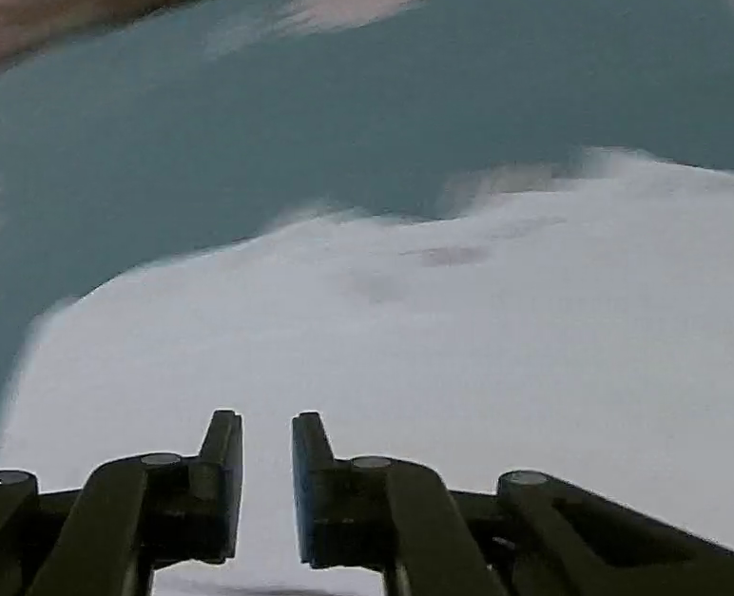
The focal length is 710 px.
How far off is the spot at (589, 7) from whoever took this picture? A rough figure will do.
48 cm
Depth reading at the spot at (288, 310)? A rough figure will do.
35 cm
Measured from the camera, is the spot at (414, 321) farther than the spot at (143, 139)? True or false?
false
